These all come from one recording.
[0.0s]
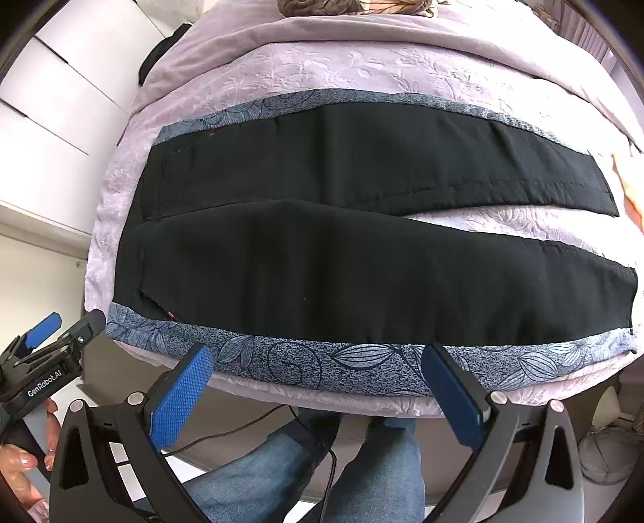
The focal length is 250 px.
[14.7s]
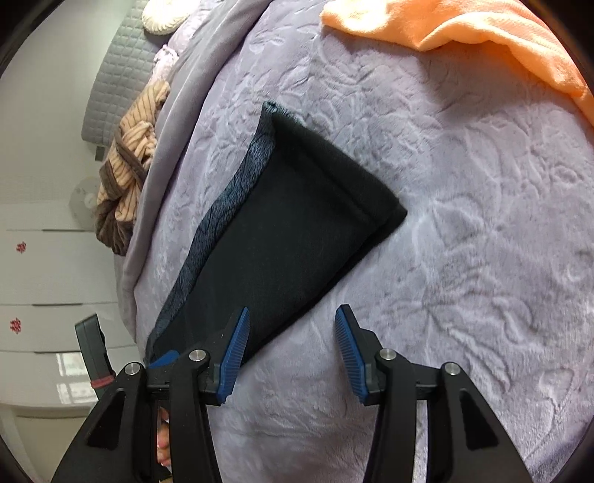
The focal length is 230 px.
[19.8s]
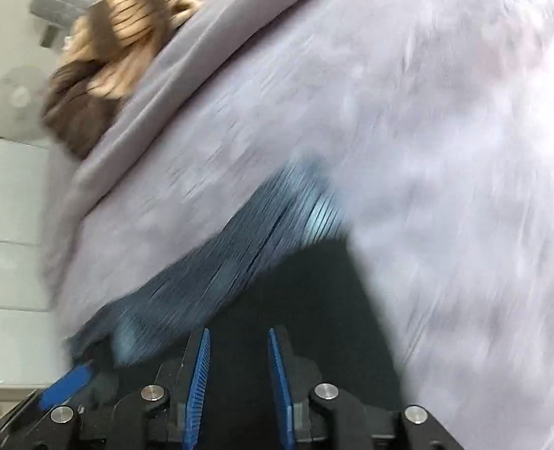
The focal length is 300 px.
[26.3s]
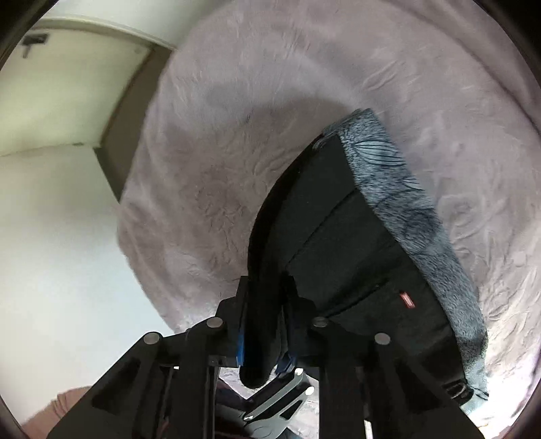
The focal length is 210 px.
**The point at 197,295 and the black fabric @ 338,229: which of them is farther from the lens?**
The point at 197,295.

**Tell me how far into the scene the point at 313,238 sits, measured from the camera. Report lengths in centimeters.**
15.0 centimeters.

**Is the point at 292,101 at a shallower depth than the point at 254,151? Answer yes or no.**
Yes.

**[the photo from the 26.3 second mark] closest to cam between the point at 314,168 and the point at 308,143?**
The point at 314,168.

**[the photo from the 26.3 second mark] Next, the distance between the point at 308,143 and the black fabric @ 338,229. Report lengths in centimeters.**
7.2 centimeters.

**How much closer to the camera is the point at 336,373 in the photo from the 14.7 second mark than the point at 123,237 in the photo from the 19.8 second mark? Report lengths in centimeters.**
22.0 centimeters.

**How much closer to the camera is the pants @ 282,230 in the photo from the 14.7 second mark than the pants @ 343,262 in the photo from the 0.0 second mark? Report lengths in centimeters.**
5.1 centimeters.

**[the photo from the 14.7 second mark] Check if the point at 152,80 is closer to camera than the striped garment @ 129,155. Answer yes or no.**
No.

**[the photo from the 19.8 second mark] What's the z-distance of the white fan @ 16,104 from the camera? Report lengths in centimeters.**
113.1 centimeters.

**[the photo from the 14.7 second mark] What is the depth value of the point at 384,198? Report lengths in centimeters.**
11.6 centimeters.

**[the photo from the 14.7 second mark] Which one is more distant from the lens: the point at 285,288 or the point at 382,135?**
The point at 285,288.

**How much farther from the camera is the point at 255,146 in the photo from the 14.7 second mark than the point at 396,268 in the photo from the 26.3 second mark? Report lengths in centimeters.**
4.5 centimeters.

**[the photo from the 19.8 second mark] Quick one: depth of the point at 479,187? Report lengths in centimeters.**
13.9 centimeters.

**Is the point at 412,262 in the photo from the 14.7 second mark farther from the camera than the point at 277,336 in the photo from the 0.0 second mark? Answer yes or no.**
No.

